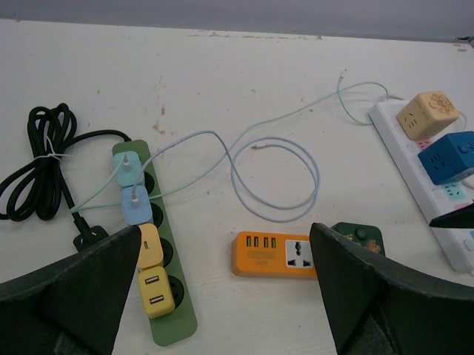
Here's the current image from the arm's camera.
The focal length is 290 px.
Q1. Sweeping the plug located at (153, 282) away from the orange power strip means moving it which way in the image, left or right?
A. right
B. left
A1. B. left

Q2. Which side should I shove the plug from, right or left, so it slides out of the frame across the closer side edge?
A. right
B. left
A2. A. right

